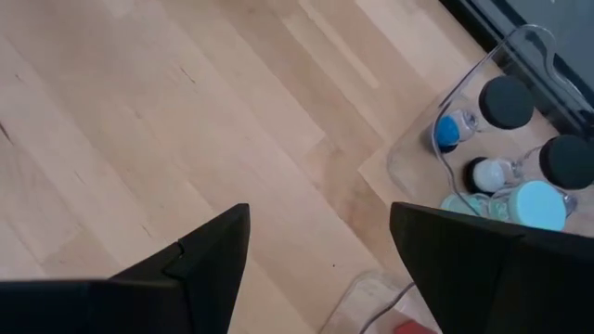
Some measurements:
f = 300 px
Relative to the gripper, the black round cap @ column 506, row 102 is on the right.
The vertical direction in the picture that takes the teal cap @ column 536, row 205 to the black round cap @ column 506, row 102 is up.
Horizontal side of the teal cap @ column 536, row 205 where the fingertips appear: left
